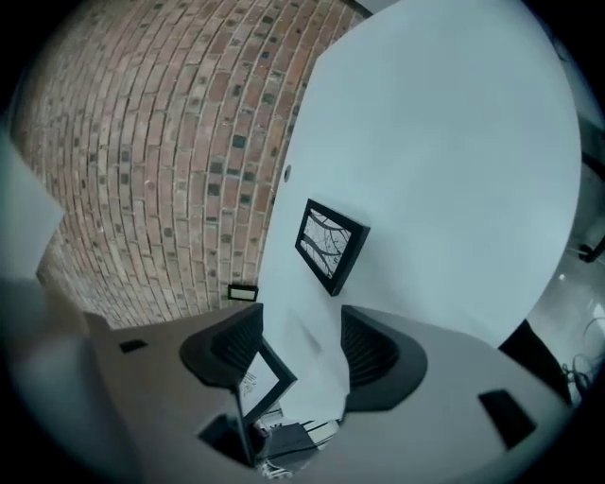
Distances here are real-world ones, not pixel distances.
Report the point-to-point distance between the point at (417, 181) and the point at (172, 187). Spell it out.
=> sixty-three centimetres
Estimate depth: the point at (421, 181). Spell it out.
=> twelve centimetres
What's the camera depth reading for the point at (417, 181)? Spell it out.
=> twelve centimetres
